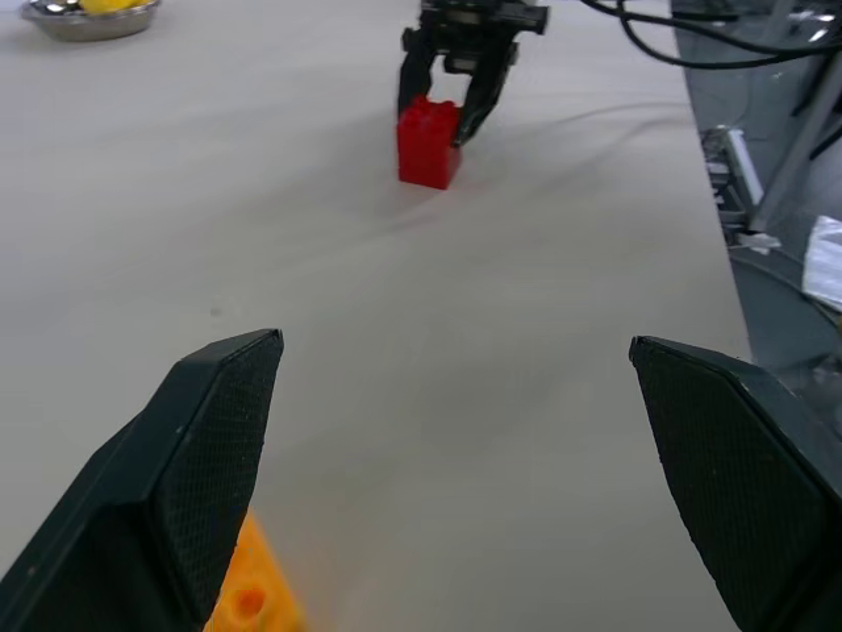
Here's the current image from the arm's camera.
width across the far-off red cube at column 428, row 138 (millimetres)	34
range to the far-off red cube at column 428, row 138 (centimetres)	30.4
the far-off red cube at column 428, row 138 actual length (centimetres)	5.4
